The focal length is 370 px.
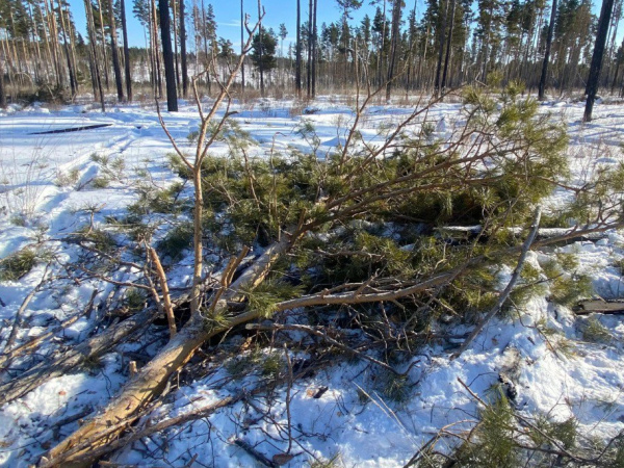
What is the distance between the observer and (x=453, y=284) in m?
2.25

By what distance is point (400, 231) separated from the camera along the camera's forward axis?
298cm

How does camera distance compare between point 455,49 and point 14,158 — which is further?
point 455,49

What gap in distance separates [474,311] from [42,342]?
2.54 meters

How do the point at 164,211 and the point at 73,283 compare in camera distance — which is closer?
the point at 73,283

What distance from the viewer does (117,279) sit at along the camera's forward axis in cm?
268

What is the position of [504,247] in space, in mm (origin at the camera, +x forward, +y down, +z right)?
(2437, 85, 1264)

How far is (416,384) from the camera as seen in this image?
192cm

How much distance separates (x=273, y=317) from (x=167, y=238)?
4.25 feet

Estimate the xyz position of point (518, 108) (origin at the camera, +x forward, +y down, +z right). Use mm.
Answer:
(2686, -905, 1492)

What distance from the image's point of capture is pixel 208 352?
2179 millimetres

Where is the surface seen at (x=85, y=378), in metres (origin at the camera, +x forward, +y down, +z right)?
(1.98, 0.76, -1.19)

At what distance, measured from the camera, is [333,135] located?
23.3ft

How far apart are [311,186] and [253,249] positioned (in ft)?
2.89

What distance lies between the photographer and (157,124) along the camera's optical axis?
796 cm

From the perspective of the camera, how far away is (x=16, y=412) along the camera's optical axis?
176 centimetres

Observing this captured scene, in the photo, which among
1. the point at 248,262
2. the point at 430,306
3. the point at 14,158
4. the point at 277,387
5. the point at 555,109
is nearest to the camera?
the point at 277,387

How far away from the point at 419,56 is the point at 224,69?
1627 centimetres

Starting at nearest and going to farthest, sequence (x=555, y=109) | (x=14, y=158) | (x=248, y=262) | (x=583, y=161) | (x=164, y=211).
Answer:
(x=248, y=262) → (x=164, y=211) → (x=14, y=158) → (x=583, y=161) → (x=555, y=109)

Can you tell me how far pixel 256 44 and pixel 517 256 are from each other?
90.9 ft

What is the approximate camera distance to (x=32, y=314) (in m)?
2.33

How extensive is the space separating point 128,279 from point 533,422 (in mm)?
2603
